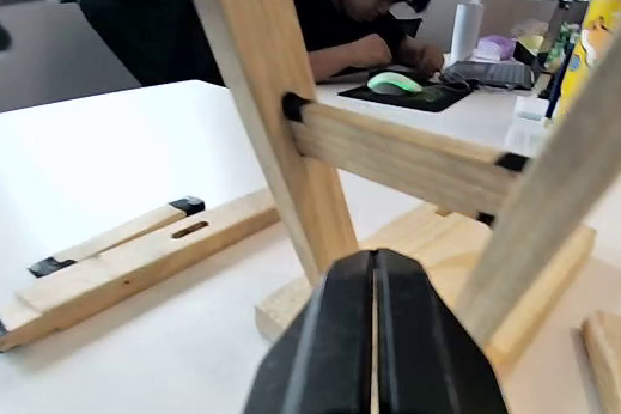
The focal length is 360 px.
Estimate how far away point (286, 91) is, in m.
0.131
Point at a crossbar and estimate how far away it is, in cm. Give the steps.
Location: (407, 159)
Edge pixels: (390, 186), (406, 126)
Size in the image = √((406 − 390)² + (186 − 126)²) = 62 px
Real size ≈ 2.1 cm
Distance = focal length × real size / size in the image = 360 × 2.1 / 62 = 12.2 cm
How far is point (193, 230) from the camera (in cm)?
29.5
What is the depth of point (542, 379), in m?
0.202
